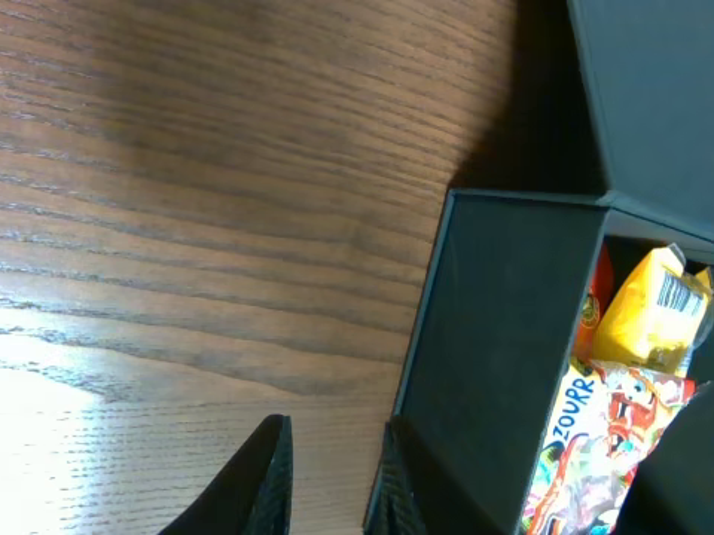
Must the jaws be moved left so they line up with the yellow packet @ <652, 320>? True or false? false
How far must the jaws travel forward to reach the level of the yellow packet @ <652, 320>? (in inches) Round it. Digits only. 5
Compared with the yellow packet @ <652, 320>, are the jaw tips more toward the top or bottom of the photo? bottom
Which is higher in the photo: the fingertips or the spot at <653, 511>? the fingertips
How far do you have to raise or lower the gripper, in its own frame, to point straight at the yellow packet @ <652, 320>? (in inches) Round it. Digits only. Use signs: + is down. 2
